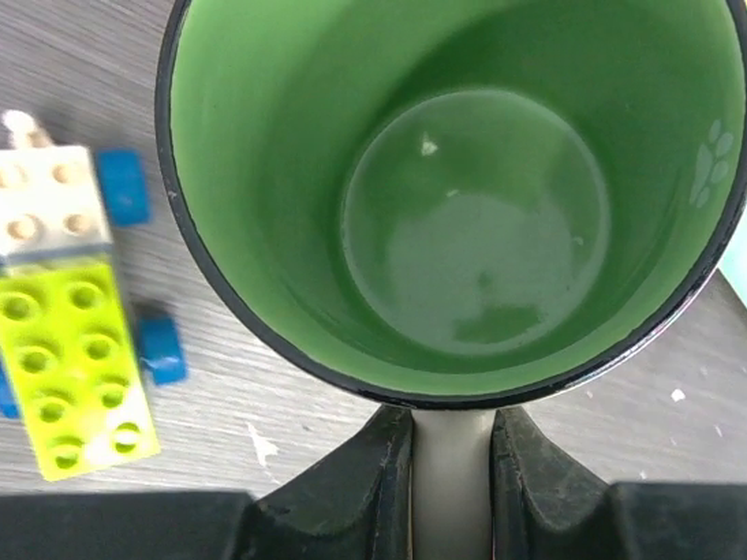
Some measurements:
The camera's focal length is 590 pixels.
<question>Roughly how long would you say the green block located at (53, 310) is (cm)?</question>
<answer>6.3cm.</answer>
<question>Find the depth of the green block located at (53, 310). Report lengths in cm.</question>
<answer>Maybe 16.5cm.</answer>
